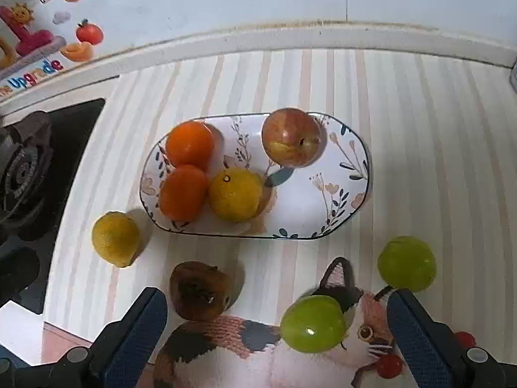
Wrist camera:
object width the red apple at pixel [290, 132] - 6 cm.
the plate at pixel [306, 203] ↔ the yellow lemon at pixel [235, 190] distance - 9 cm.
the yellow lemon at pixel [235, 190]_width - 5 cm.
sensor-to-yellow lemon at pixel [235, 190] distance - 31 cm.
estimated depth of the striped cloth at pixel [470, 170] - 33 cm.
